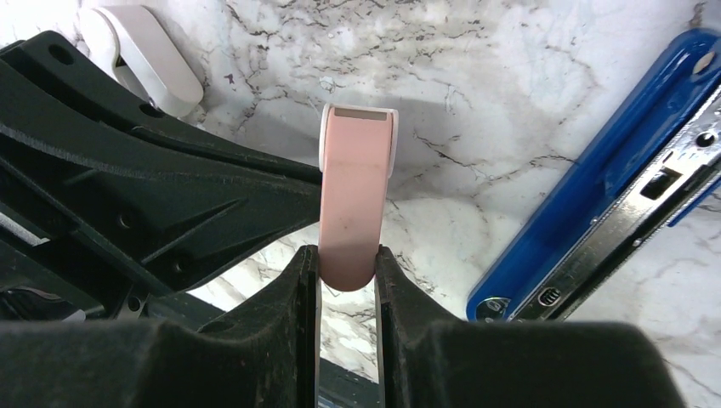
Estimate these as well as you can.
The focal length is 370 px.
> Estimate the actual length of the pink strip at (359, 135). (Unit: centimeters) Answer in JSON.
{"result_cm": 6.5}
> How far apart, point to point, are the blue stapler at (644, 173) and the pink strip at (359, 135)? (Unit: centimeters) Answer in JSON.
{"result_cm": 8.7}
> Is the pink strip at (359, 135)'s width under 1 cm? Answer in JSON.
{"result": false}
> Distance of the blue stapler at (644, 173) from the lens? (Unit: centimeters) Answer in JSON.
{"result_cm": 10.7}
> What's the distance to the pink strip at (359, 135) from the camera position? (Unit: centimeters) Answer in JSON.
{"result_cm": 12.5}
